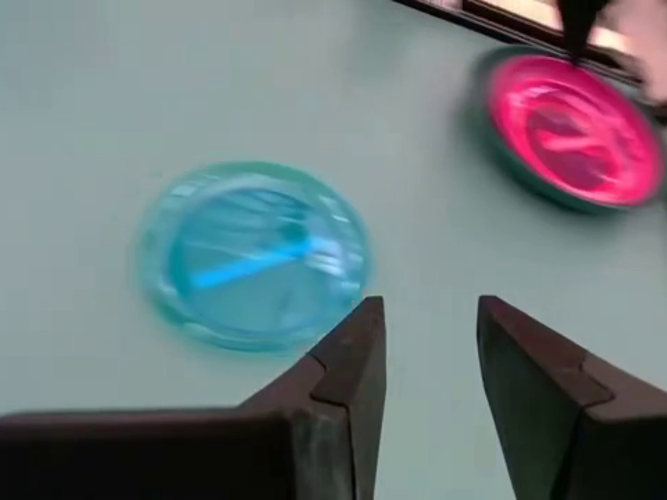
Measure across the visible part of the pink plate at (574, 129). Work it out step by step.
Real span ≈ 20.6 cm
Edges: (491, 79), (659, 184)
Apparent span = √((659 − 491)² + (184 − 79)²) = 198 px
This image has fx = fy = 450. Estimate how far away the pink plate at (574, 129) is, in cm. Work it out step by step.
Distance from the camera = focal length × real span / apparent span = 450 × 20.6 / 198 = 46.8 cm
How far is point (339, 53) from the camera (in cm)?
48.8
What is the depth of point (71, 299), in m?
0.275
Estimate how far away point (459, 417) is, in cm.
30.7
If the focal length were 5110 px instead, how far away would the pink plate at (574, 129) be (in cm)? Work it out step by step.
Distance from the camera = focal length × real span / apparent span = 5110 × 20.6 / 198 = 531.6 cm
